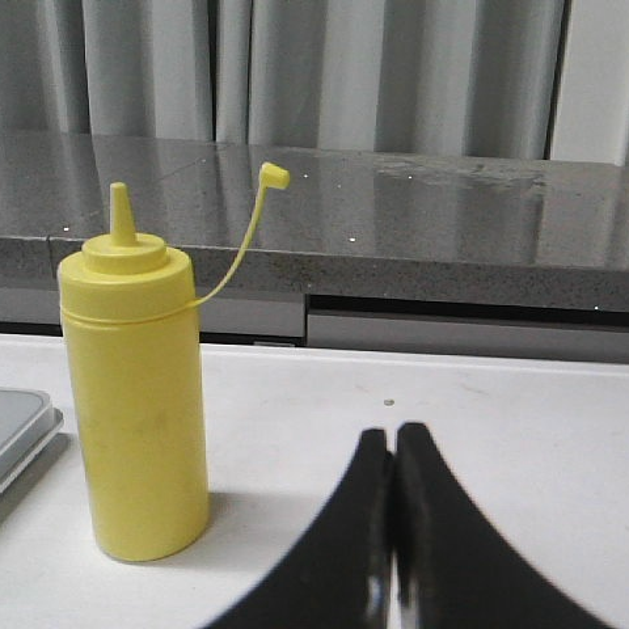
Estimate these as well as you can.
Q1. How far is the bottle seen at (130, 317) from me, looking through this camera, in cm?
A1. Approx. 29.9 cm

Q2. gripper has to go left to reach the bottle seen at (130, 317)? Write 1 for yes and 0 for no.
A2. 1

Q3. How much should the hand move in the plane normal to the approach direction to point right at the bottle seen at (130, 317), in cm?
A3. 12.4 cm left, then 4.2 cm down

